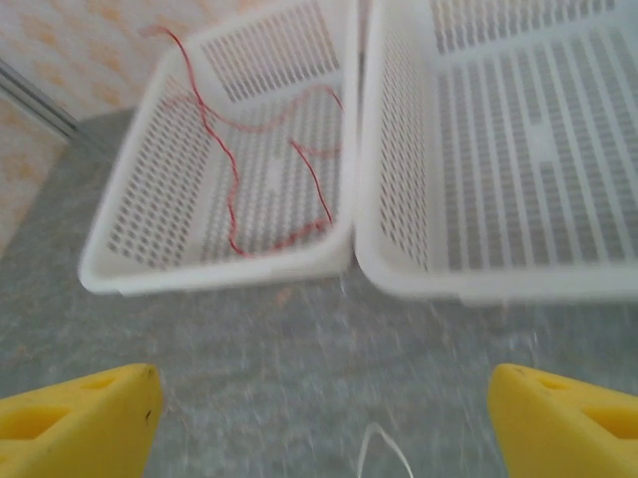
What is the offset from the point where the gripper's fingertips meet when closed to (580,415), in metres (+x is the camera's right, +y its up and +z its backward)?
(0.044, 0.004, 0.027)

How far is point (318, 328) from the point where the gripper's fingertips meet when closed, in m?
0.259

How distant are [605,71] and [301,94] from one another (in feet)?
1.074

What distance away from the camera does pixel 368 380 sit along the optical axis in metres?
0.309

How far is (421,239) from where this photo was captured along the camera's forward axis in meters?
0.319

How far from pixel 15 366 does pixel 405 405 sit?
0.487m

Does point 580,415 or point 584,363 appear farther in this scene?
point 584,363

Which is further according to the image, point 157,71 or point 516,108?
point 157,71

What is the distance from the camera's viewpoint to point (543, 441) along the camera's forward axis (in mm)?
72

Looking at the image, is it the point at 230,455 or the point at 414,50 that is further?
the point at 414,50

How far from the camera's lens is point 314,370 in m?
0.331

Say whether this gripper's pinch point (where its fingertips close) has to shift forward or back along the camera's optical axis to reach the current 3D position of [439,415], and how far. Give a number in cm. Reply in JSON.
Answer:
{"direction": "forward", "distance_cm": 18.5}

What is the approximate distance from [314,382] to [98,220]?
25.6cm

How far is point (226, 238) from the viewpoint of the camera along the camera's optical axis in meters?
0.435

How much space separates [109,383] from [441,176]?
13.25 inches

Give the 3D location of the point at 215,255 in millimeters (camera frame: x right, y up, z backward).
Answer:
(-119, -22, -431)

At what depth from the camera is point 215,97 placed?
0.534 meters

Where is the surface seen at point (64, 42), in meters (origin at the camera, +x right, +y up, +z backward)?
(-0.397, 0.297, -0.592)

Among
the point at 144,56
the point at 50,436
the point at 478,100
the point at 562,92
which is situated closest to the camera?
the point at 50,436

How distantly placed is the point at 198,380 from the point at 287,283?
0.125 metres

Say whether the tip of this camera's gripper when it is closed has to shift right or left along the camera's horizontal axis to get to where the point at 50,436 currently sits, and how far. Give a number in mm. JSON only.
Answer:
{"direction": "left", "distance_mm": 43}

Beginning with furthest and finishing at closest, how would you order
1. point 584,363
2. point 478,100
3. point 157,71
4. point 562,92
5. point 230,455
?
point 157,71
point 478,100
point 562,92
point 230,455
point 584,363

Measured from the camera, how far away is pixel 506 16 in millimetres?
393

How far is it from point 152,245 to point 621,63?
482 millimetres

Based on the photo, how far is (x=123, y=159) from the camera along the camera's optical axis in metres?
0.409

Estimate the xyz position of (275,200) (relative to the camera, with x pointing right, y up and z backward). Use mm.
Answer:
(-53, 39, -434)

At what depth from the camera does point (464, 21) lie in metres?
0.403
